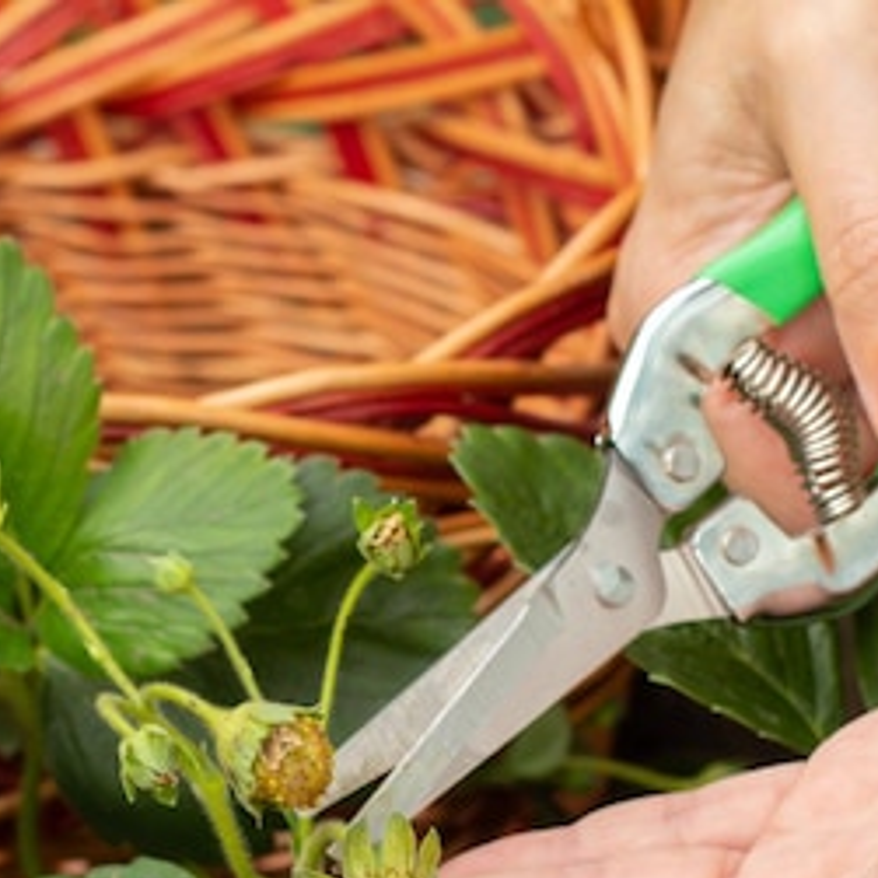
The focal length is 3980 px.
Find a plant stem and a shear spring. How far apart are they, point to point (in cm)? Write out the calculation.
Plant stem: at (138, 697), depth ≈ 50.6 cm
Shear spring: at (802, 425), depth ≈ 53.9 cm
Gap across the image ≈ 9.7 cm
Depth gap = 53.9 − 50.6 = 3.3 cm
Total distance = √(gap across the image² + depth gap²) = √(9.7² + 3.3²) = 10.2 cm
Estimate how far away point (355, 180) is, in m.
0.748
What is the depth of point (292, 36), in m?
0.721
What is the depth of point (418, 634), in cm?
56.9
